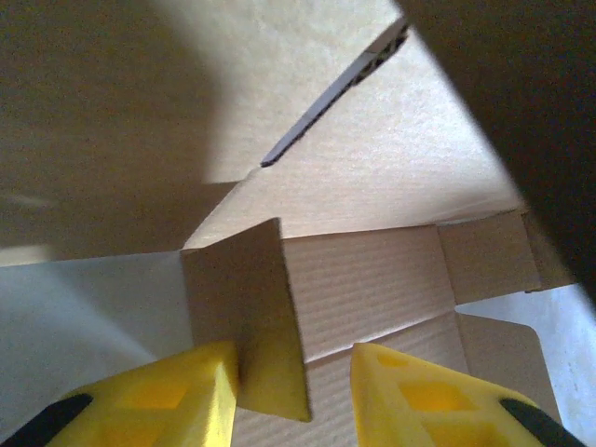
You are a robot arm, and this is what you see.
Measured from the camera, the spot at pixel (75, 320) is 0.100 meters away.
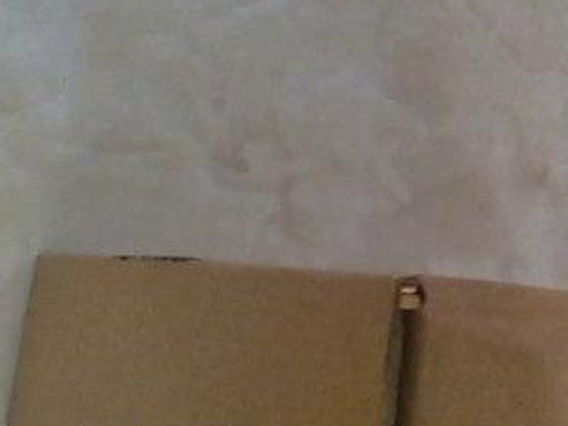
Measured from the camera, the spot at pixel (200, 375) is 0.129 meters away.
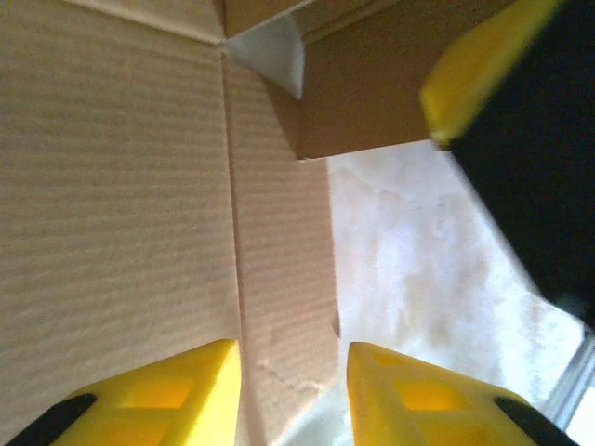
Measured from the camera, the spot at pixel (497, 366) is 0.281 meters away.
